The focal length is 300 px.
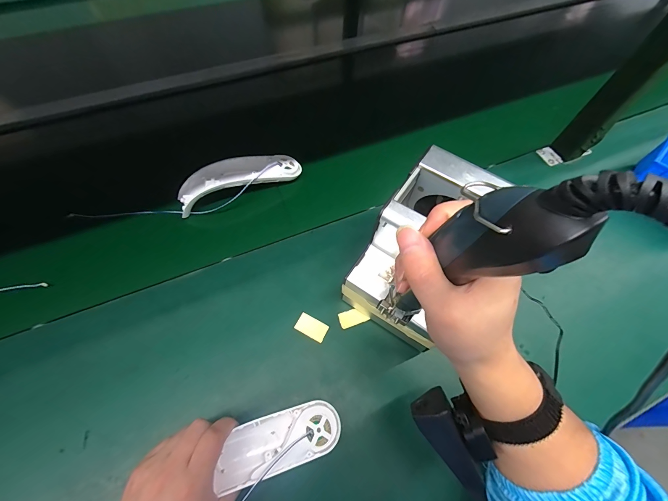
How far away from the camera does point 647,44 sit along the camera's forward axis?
38.3 cm

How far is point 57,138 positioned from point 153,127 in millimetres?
222

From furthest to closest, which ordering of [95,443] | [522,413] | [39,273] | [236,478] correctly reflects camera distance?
[39,273] > [95,443] > [236,478] > [522,413]

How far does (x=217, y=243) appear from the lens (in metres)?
0.540

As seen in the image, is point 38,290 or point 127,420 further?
point 38,290

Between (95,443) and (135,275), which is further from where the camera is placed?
(135,275)

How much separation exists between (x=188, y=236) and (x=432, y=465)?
0.483 metres

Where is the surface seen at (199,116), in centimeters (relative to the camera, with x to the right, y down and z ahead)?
(-41.2, -40.9, 91.2)

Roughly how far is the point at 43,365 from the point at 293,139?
1.137 metres

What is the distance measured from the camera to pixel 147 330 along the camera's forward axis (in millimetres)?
388

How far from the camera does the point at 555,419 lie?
21.2cm

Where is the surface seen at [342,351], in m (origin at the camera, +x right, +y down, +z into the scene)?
(0.011, 0.129, 0.380)

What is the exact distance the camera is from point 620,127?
1.876 ft

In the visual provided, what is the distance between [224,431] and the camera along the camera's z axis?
29.3 cm

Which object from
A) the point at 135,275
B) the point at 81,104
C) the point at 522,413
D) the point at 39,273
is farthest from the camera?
the point at 81,104

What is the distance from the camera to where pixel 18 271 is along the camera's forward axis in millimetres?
434

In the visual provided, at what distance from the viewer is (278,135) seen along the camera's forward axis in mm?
1248

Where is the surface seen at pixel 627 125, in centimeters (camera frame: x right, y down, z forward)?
(56.3, -24.0, 57.3)

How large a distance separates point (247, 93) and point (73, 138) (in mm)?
507

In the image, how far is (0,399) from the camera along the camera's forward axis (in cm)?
35.8

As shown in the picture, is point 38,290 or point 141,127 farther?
point 141,127

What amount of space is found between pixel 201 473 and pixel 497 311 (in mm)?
283

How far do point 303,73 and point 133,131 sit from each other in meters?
0.611
